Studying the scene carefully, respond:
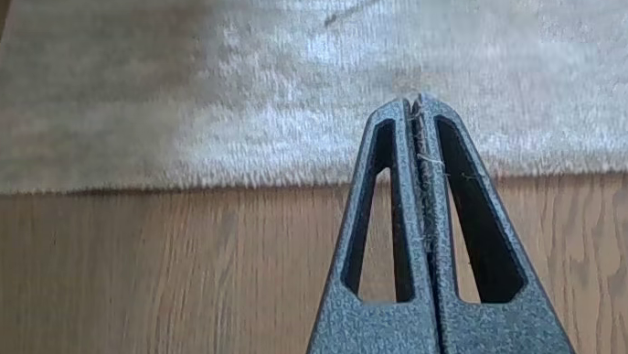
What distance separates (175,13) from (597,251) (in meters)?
0.650

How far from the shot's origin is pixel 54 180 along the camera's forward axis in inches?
30.83

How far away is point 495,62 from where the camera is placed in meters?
0.772

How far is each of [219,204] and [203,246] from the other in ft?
0.182

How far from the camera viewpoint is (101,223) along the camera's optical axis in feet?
2.516

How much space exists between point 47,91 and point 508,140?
0.624 meters

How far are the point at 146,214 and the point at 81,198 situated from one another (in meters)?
0.091

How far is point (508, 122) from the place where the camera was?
74.1 cm

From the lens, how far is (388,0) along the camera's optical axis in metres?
0.823

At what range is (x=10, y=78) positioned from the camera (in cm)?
84.6

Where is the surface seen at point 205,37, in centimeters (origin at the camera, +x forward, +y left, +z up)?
(83.3, 15.2, 19.6)

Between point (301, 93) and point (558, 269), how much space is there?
0.391 meters

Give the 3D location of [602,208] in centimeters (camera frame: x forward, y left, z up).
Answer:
(69.4, -35.4, -3.9)

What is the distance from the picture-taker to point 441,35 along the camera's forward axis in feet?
2.610

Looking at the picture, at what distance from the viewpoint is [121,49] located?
84.1cm

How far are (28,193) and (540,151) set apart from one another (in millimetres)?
655

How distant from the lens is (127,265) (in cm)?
74.4

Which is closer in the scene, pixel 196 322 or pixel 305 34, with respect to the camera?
pixel 196 322

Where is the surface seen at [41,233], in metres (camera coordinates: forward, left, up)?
(0.772, 0.339, -0.070)

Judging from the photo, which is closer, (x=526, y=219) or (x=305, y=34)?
(x=526, y=219)
